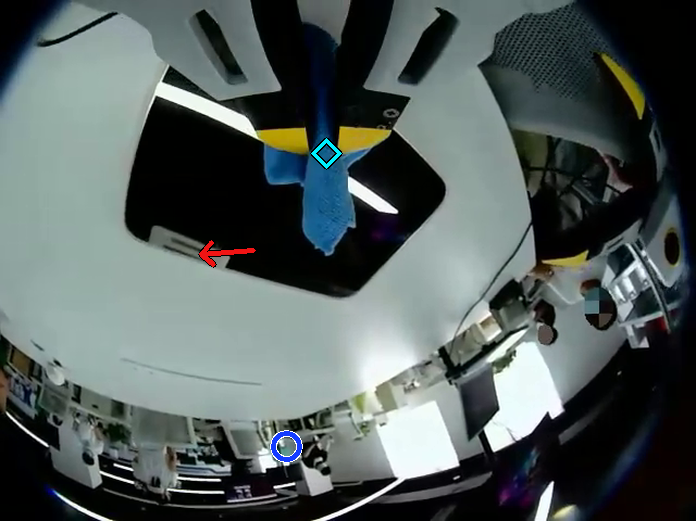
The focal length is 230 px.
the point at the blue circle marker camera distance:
286.1 cm
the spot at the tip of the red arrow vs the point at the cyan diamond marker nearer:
the point at the cyan diamond marker
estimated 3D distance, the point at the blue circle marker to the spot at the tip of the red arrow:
432.8 cm
